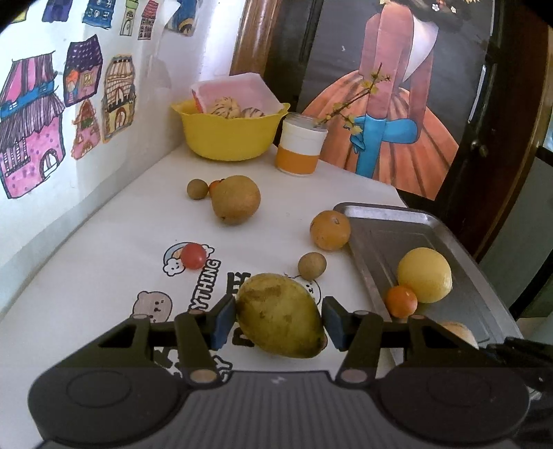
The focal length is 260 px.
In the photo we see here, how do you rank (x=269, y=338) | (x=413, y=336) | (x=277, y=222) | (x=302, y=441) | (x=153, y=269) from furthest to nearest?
1. (x=277, y=222)
2. (x=153, y=269)
3. (x=269, y=338)
4. (x=413, y=336)
5. (x=302, y=441)

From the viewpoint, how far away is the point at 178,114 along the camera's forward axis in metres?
0.43

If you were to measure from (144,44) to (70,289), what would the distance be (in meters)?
0.31

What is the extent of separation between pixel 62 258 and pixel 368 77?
840 millimetres

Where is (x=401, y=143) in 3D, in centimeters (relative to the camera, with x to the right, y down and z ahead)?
(41.7, -32.3, 74.7)

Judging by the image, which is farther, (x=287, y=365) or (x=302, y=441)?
(x=287, y=365)

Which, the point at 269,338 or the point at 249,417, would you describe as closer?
the point at 249,417

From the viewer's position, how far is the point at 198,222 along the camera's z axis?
0.28 metres

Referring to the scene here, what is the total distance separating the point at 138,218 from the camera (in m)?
0.27

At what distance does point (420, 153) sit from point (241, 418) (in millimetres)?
939

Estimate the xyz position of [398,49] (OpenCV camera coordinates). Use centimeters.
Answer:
(37.4, -58.9, 56.2)

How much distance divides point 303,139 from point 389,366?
0.37m

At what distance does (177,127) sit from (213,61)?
0.19 m

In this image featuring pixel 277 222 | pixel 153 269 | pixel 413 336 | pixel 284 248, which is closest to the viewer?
pixel 413 336

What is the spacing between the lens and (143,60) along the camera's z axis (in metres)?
0.25

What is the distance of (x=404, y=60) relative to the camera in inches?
22.81

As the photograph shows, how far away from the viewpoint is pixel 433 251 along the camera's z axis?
23.1cm

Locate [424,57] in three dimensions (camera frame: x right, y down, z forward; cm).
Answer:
(46.7, -58.2, 56.0)

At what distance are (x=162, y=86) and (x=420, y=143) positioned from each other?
794mm

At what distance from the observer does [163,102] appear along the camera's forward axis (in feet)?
1.18

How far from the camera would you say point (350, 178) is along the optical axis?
52.2 cm

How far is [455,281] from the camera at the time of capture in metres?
0.28

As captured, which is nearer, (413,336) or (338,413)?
(338,413)
